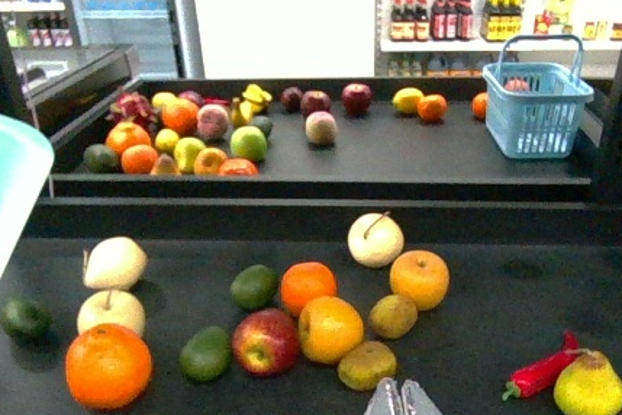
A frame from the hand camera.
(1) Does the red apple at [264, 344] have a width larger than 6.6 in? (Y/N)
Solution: N
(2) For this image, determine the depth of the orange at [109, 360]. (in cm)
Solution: approx. 63.3 cm
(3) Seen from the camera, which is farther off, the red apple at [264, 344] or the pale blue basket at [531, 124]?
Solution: the pale blue basket
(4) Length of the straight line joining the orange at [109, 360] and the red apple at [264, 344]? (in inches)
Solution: approx. 6.8 in
